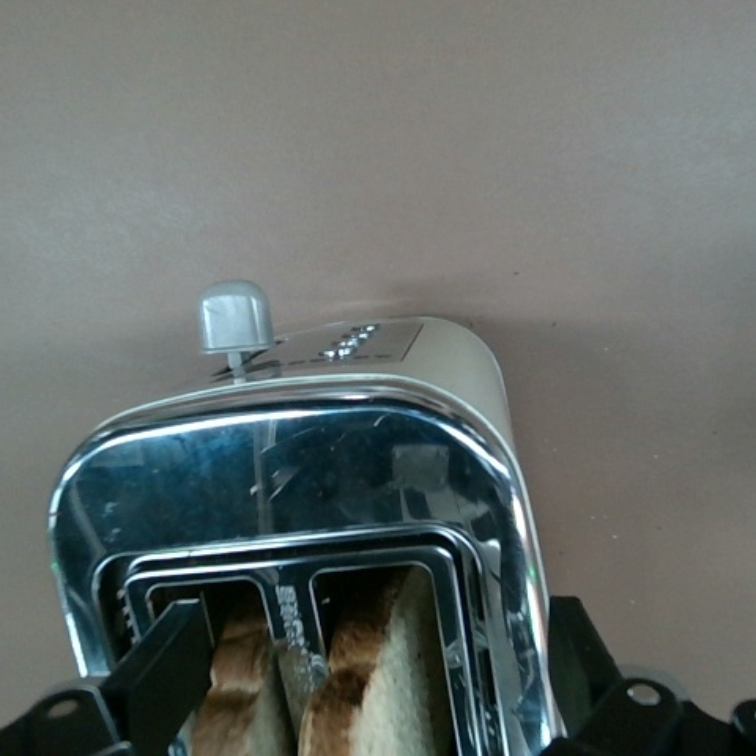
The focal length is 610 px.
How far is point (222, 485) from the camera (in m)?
0.17
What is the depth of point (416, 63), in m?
0.32
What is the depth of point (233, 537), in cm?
17.7
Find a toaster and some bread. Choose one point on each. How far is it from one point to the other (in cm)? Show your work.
Toaster: at (347, 448), depth ~ 17.0 cm
Bread: at (383, 701), depth ~ 18.2 cm
Gap in the image plane ~ 7.8 cm
Depth gap = 18.2 - 17.0 = 1.2 cm
Distance = sqrt(gap in the image plane**2 + depth gap**2) = sqrt(7.8**2 + 1.2**2) = 7.9 cm
